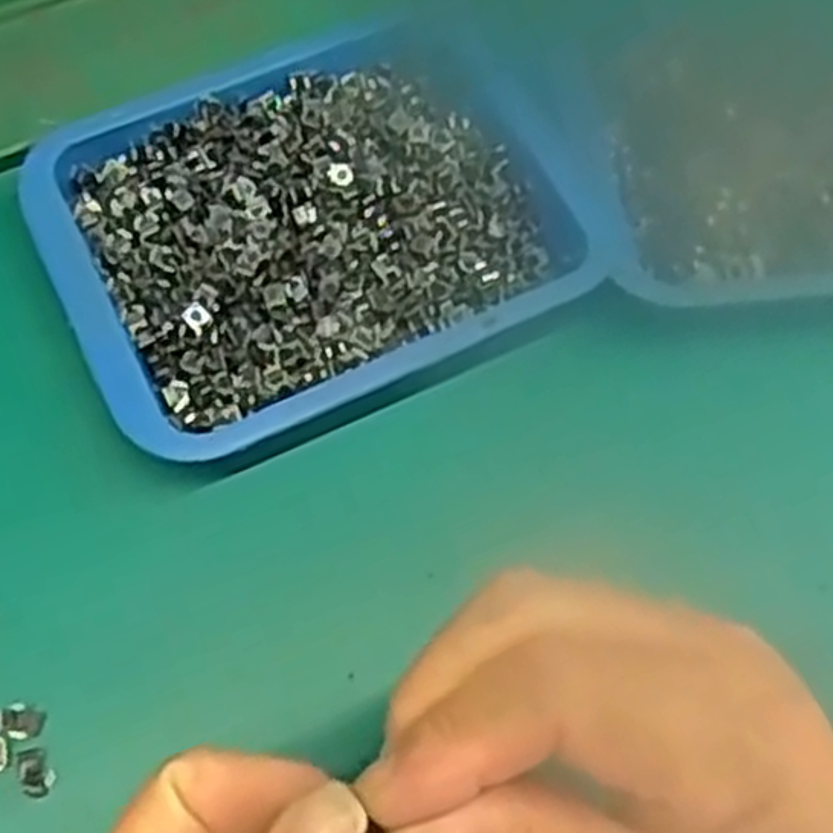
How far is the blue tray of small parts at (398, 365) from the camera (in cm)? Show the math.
Opposite edges: (79, 350), (560, 139)
True span: about 16.0 cm
Span in the image = sqrt((560 - 79)^2 + (350 - 139)^2) = 525 px
Focal length: about 1150 px
Depth = focal length * true span / span in the image = 1150 * 16.0 / 525 = 35.0 cm
